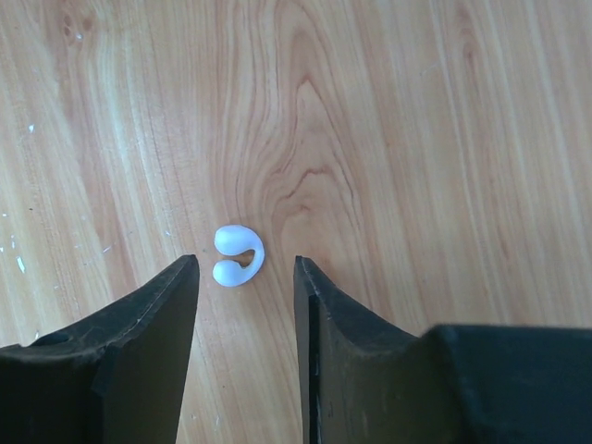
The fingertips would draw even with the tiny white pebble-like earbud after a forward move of 2.8 cm.
